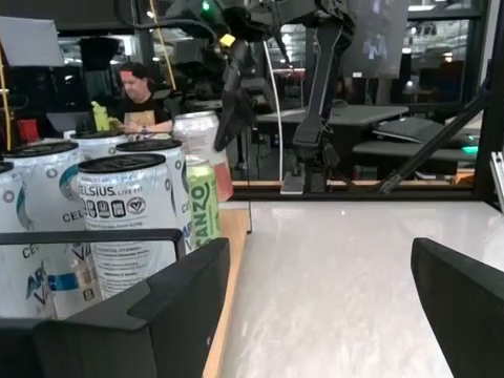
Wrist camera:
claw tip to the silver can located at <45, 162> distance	0.26 metres
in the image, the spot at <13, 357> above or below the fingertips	below
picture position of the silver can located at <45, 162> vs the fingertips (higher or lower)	higher
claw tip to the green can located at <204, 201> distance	0.30 metres
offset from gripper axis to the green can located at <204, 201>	0.11 metres left, 0.09 metres down
